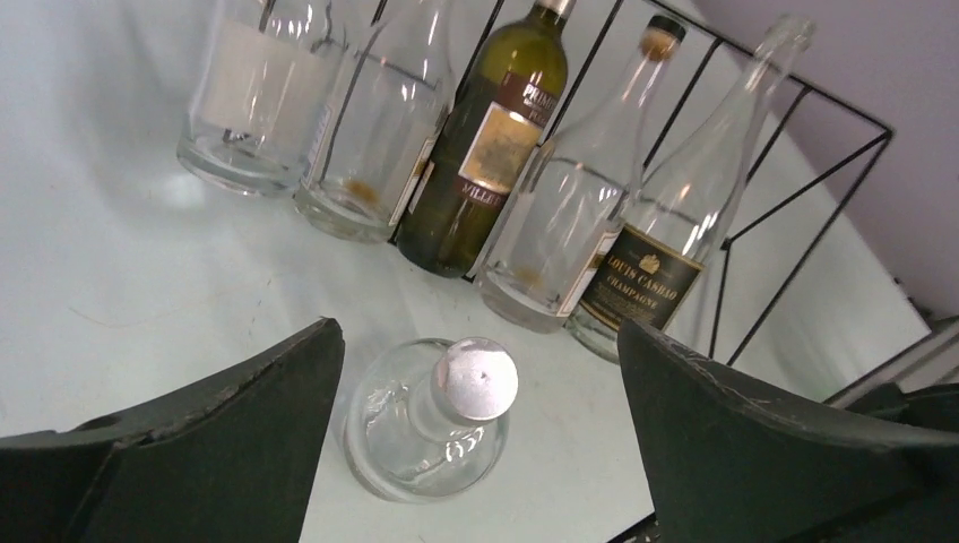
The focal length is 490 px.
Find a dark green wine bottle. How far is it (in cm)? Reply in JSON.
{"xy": [508, 101], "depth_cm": 36.0}
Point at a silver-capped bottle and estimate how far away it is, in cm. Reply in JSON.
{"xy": [424, 440], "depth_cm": 25.9}
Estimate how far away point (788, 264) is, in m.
0.60
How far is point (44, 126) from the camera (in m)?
0.41
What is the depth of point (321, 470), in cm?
36.4
